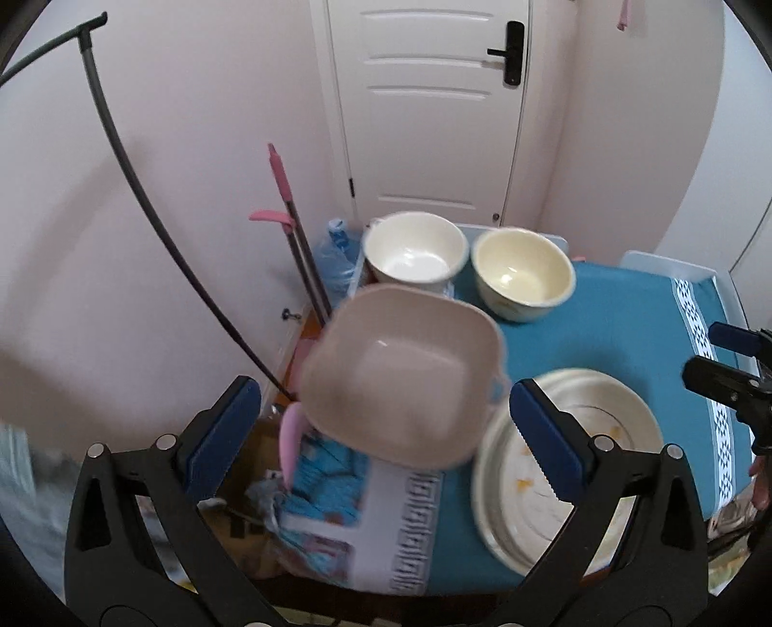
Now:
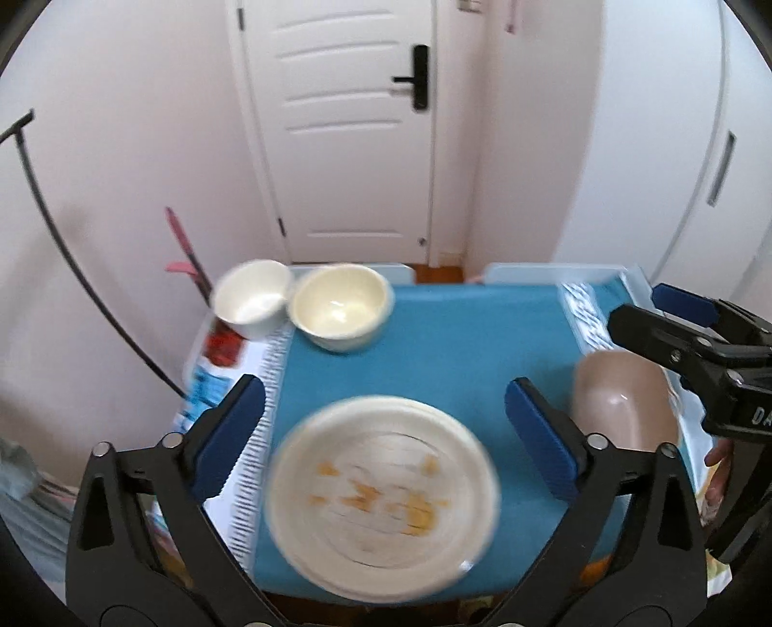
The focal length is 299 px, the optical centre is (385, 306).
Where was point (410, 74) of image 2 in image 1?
[504, 48]
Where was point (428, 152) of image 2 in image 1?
[514, 128]
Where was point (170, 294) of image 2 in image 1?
[241, 247]
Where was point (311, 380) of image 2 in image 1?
hidden
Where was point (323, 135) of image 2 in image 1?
[406, 97]
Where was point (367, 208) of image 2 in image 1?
[445, 177]
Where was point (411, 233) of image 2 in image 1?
[486, 207]
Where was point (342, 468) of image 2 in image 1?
hidden
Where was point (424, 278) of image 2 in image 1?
hidden
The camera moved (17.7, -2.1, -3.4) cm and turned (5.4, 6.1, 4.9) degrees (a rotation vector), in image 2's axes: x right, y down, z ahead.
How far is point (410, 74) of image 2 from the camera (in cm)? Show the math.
Same point in image 1: (504, 48)
Lens distortion: too large to triangulate
Depth: about 87.7 cm
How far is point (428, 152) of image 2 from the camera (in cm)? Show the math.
Same point in image 1: (514, 128)
Lens distortion: too large to triangulate
Depth: about 111.1 cm
